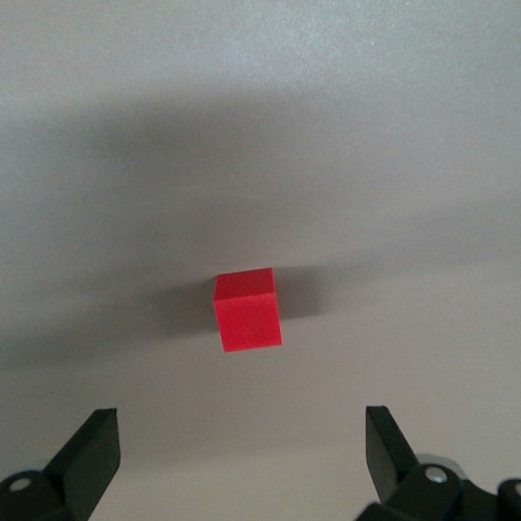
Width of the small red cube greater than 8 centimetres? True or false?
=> False
